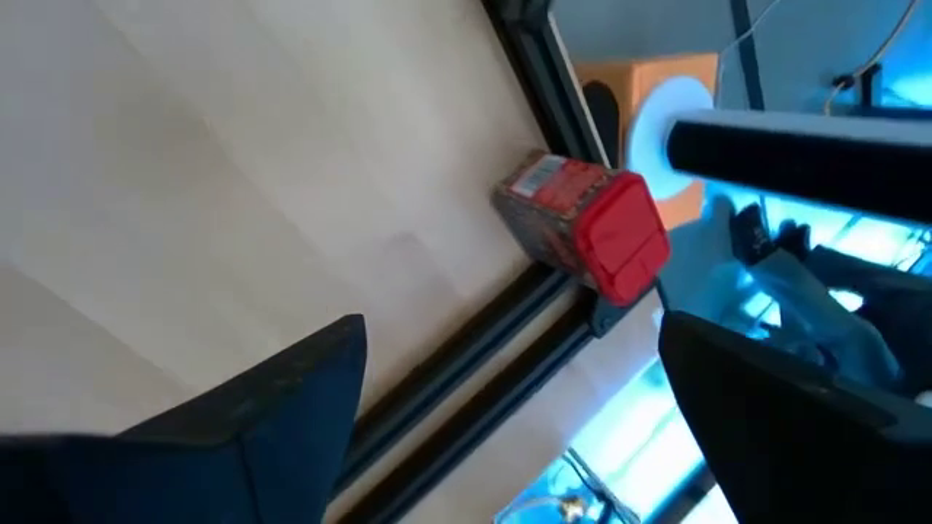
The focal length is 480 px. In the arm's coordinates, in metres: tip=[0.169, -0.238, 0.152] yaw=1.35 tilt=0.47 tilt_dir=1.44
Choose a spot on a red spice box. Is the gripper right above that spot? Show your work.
Red spice box: pixel (584, 223)
Spot straight below the gripper: (342, 207)
Gap right in the image ≈ 0.102 m
Gap up in the image ≈ -0.004 m
Image right, in the arm's axes = (cos(yaw), sin(yaw)) = (cos(1.35), sin(1.35)) = (0.219, 0.976)
Image up, in the arm's axes = (-sin(yaw), cos(yaw)) = (-0.976, 0.219)
Move = gap right × image right + gap up × image up = 0.102 × (0.219, 0.976) + (-0.004) × (-0.976, 0.219) = (0.026, 0.099) m
Goal = tip + move = (0.169, -0.238) + (0.026, 0.099) = (0.195, -0.139) m
Distance to move = √(0.026² + 0.099²) = 0.102 m
Lined up (within 0.02 m)? 0.102 ≥ 0.02, so no
